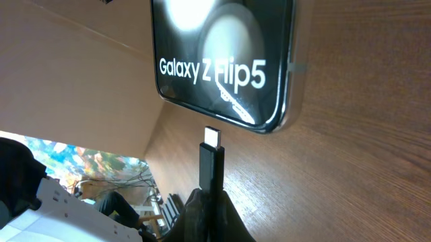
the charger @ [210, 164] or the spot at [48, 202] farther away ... The spot at [48, 202]
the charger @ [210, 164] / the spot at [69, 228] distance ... 28cm
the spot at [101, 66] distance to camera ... 70cm
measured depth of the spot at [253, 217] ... 38cm
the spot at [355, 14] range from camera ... 33cm
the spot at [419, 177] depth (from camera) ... 22cm
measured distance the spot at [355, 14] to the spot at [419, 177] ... 24cm
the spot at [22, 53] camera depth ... 60cm
